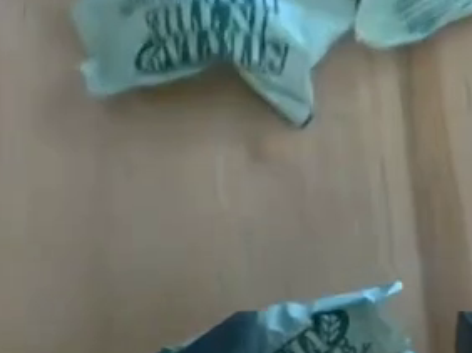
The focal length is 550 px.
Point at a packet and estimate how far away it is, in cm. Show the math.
Location: (171, 19)
Endpoints: (72, 14), (325, 50)
Apparent span = sqrt((325 - 72)^2 + (50 - 14)^2) = 256 px
Physical span: about 5.3 cm
Depth = focal length * physical span / apparent span = 550 * 5.3 / 256 = 11.4 cm
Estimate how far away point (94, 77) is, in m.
0.110
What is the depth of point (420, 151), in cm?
12.6
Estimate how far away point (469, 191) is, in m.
0.127
